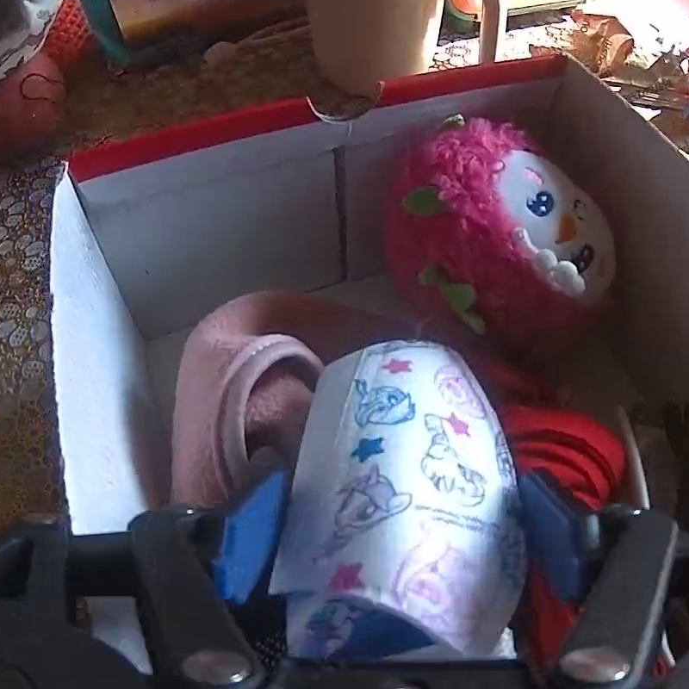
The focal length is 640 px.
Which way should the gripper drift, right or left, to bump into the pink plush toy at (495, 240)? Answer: Right.
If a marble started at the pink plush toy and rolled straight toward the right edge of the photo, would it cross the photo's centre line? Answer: No.
